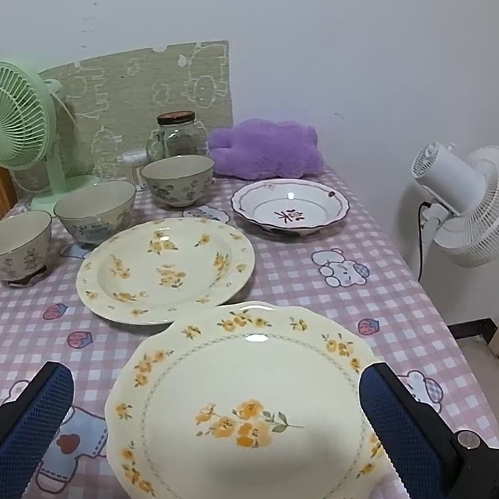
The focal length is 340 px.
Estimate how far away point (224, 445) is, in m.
0.230
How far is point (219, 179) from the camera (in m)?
0.666
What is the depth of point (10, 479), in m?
0.062
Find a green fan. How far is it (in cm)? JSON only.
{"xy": [10, 108], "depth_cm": 43.6}
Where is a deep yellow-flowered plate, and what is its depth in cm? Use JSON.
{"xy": [242, 440], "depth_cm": 23.3}
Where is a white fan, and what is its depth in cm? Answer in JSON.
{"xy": [483, 191], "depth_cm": 53.4}
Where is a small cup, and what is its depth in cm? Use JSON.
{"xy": [177, 181], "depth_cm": 50.5}
